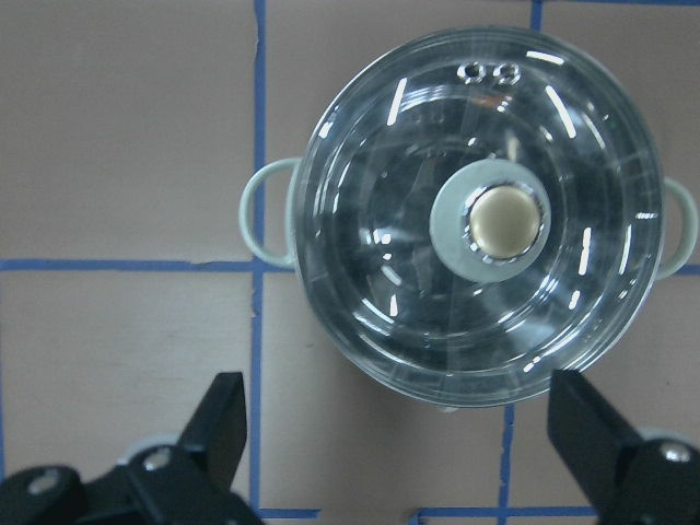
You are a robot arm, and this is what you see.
### depth check: the surface at (342, 213) beyond the surface at (7, 93)? Write 1 for yes and 0 for no.
0

### depth check: the surface at (528, 494) beyond the surface at (131, 502)? Write 1 for yes and 0 for no.
1

### depth check: the surface at (485, 66) beyond the surface at (77, 210)? Write 1 for yes and 0 for no.
0

### What's the camera depth reading for the surface at (455, 419), in cm?
roughly 48.7 cm

### how far is it the surface at (7, 93) to the surface at (342, 213)
Report lengths in cm.
roughly 32.3 cm

